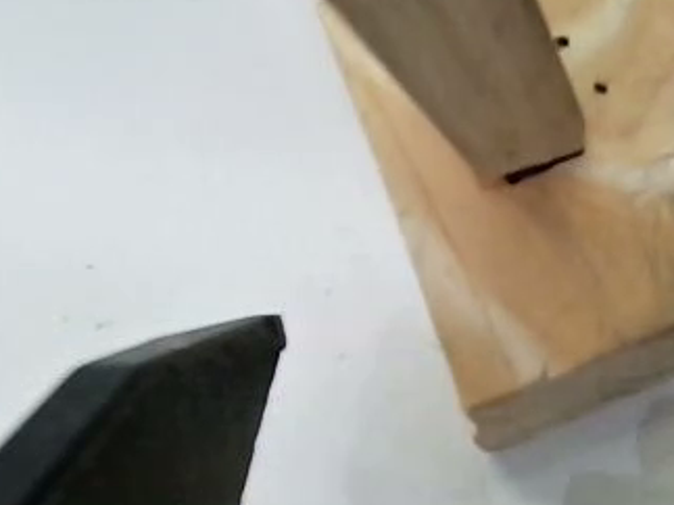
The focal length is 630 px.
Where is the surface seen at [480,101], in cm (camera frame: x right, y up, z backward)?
(2.1, 2.2, -9.3)

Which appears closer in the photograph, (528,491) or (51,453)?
(51,453)

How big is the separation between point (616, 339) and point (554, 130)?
34 millimetres

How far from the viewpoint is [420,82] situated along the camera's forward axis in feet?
0.28

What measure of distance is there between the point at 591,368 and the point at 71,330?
0.387 ft

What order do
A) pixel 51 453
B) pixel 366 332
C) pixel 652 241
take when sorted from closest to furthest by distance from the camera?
pixel 51 453
pixel 652 241
pixel 366 332

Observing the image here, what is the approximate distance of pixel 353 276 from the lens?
142 millimetres

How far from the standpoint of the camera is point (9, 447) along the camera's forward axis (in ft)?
0.21

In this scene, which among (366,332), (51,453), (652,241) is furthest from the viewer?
(366,332)

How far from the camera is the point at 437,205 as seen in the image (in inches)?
4.46

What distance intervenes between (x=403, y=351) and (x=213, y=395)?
0.180ft

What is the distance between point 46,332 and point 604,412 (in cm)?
12.6

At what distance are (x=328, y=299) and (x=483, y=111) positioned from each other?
0.200 ft

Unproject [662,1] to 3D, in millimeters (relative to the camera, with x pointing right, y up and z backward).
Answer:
(57, 45, -107)

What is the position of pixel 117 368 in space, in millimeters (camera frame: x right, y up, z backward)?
(-23, -13, -74)

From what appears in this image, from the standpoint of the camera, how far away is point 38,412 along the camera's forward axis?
69 mm

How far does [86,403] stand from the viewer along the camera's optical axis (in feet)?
0.22

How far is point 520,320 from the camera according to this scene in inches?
3.97

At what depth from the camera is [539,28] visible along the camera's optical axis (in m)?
0.09

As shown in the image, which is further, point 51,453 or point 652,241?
point 652,241

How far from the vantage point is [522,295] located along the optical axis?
100 millimetres

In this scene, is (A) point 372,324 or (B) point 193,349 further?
(A) point 372,324

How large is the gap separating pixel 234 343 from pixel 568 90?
0.06 m
